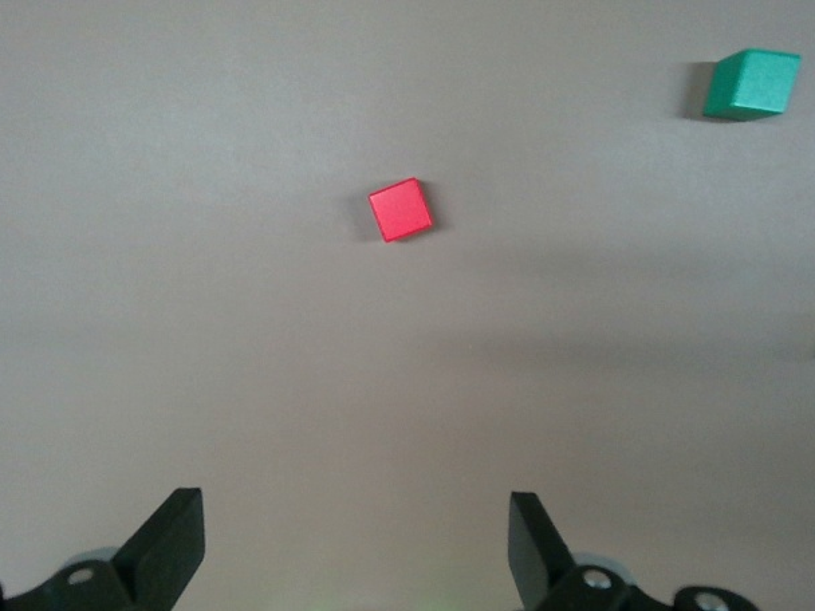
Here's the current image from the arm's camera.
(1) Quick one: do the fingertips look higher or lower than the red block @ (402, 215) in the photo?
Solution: lower
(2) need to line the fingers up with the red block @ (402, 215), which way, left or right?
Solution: right
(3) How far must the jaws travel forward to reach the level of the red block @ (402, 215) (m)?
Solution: 0.347
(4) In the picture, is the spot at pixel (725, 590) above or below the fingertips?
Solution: below
